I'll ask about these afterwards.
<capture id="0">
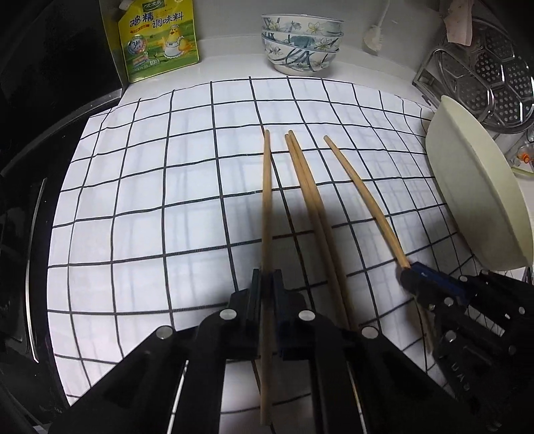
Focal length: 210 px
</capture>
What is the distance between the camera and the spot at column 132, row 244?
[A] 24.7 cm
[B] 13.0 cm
B
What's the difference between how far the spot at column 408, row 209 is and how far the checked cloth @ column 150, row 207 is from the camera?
2.6 cm.
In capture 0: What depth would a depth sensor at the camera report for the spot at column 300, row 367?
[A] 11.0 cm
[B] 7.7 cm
A
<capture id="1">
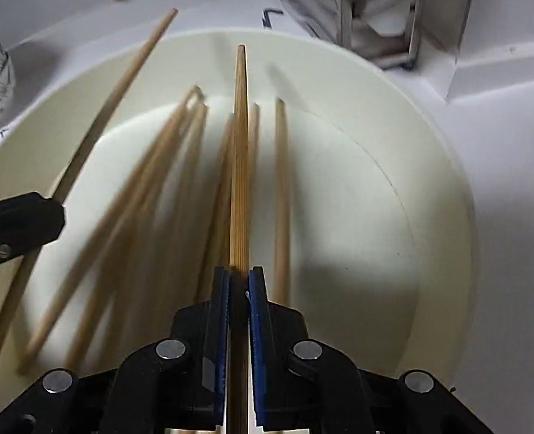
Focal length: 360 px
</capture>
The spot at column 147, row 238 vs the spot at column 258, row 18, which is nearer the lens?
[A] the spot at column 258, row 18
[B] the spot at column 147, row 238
B
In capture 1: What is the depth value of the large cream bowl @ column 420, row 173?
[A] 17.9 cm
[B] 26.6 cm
A
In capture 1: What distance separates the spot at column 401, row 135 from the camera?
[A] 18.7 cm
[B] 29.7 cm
A
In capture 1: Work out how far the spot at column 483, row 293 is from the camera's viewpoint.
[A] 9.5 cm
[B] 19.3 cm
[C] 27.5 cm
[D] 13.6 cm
B
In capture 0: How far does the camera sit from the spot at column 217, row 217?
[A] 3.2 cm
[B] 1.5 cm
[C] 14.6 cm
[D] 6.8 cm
C
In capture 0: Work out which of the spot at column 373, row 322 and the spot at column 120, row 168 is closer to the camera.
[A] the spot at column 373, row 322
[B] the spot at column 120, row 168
A
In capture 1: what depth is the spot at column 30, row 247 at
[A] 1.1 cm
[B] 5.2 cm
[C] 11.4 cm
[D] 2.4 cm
C
